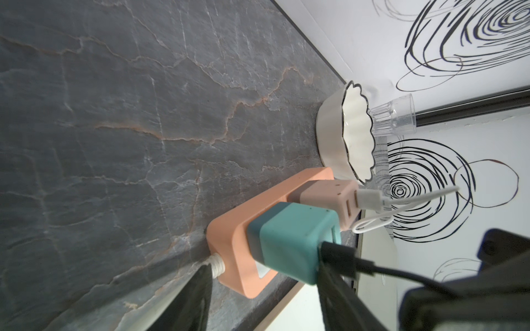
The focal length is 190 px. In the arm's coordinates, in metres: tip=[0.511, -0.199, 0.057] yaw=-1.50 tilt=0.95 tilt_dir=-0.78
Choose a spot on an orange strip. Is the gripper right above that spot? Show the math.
Orange strip: pixel (226, 243)
Going straight down, the gripper lands at: (228, 257)
Gap right in the picture ≈ 0.000 m
Gap up in the picture ≈ 0.008 m
Picture right, in the arm's axes = (cos(yaw), sin(yaw)) = (cos(-1.50), sin(-1.50)) = (0.071, -0.997)
Picture up, in the arm's axes = (-sin(yaw), cos(yaw)) = (0.997, 0.071)
Move = gap right * picture right + gap up * picture up = 0.000 * (0.071, -0.997) + 0.008 * (0.997, 0.071) = (0.008, 0.001) m
Goal = tip + move = (0.511, -0.199) + (0.008, 0.001) = (0.519, -0.198) m
Length of the move = sqrt(0.008^2 + 0.001^2) = 0.008 m
Lined up (within 0.02 m)? 0.008 < 0.02, so yes
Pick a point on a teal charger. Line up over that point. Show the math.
Teal charger: pixel (289, 243)
Going straight down, the gripper lands at: (228, 257)
Gap right in the picture ≈ 0.010 m
Gap up in the picture ≈ 0.013 m
Picture right, in the arm's axes = (cos(yaw), sin(yaw)) = (cos(-1.50), sin(-1.50)) = (0.071, -0.997)
Picture up, in the arm's axes = (-sin(yaw), cos(yaw)) = (0.997, 0.071)
Move = gap right * picture right + gap up * picture up = 0.010 * (0.071, -0.997) + 0.013 * (0.997, 0.071) = (0.014, -0.009) m
Goal = tip + move = (0.511, -0.199) + (0.014, -0.009) = (0.525, -0.208) m
Length of the move = sqrt(0.014^2 + (-0.009)^2) = 0.017 m
Already lined up (within 0.02 m)? 0.017 < 0.02, so yes
